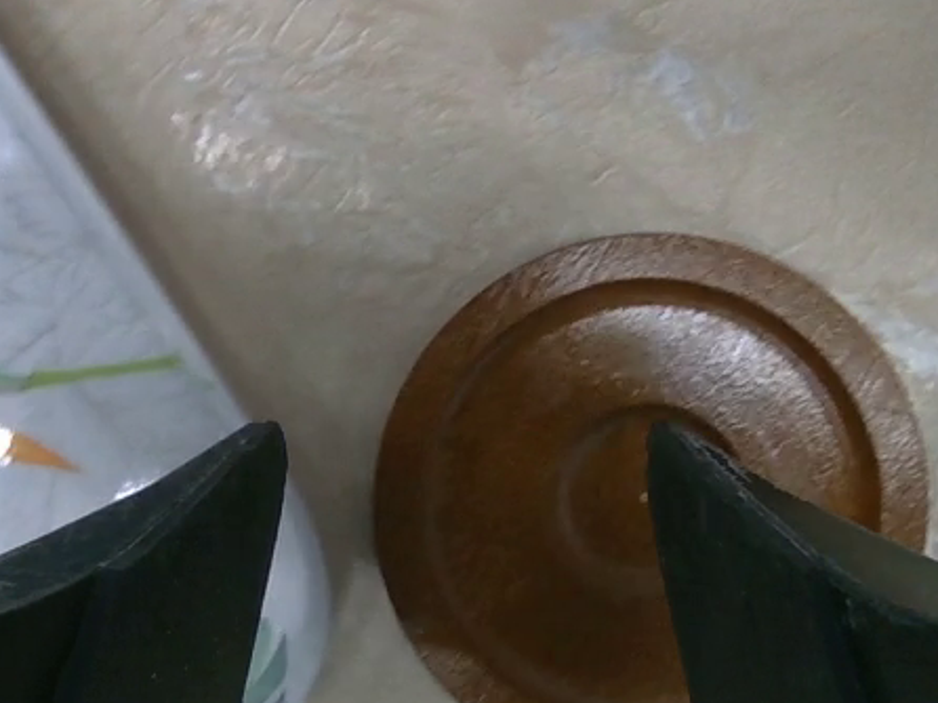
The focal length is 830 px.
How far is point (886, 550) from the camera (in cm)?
8.9
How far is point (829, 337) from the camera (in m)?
0.170
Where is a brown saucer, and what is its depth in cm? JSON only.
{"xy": [512, 520], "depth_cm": 17.2}
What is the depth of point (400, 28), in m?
0.170
